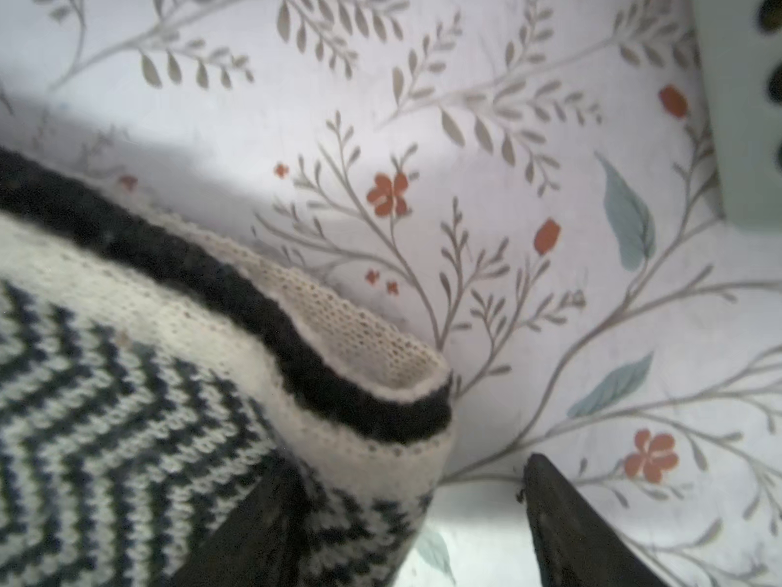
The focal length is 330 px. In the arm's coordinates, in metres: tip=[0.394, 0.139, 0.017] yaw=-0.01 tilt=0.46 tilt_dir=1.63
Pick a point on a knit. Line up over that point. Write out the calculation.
Knit: pixel (76, 381)
Going straight down, the gripper lands at: (418, 465)
Error right in the picture ≈ -0.097 m
Error up in the picture ≈ 0.026 m
Picture right, in the arm's axes = (cos(yaw), sin(yaw)) = (cos(-0.01), sin(-0.01)) = (1.000, -0.010)
Picture up, in the arm's axes = (-sin(yaw), cos(yaw)) = (0.010, 1.000)
Move = error right * picture right + error up * picture up = -0.097 * (1.000, -0.010) + 0.026 * (0.010, 1.000) = (-0.097, 0.027) m
Target = tip + move = (0.394, 0.139) + (-0.097, 0.027) = (0.297, 0.166) m
Distance to move = sqrt((-0.097)^2 + 0.027^2) = 0.101 m
Lined up to begin with (within 0.02 m)? 0.101 >= 0.02, so no
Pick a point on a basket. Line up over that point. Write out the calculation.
Basket: pixel (742, 126)
Going straight down, the gripper lands at: (418, 465)
Error right in the picture ≈ 0.081 m
Error up in the picture ≈ 0.089 m
Picture right, in the arm's axes = (cos(yaw), sin(yaw)) = (cos(-0.01), sin(-0.01)) = (1.000, -0.010)
Picture up, in the arm's axes = (-sin(yaw), cos(yaw)) = (0.010, 1.000)
Move = error right * picture right + error up * picture up = 0.081 * (1.000, -0.010) + 0.089 * (0.010, 1.000) = (0.082, 0.088) m
Target = tip + move = (0.394, 0.139) + (0.082, 0.088) = (0.476, 0.227) m
Distance to move = sqrt(0.082^2 + 0.088^2) = 0.120 m
Lined up to begin with (within 0.02 m)? 0.120 >= 0.02, so no
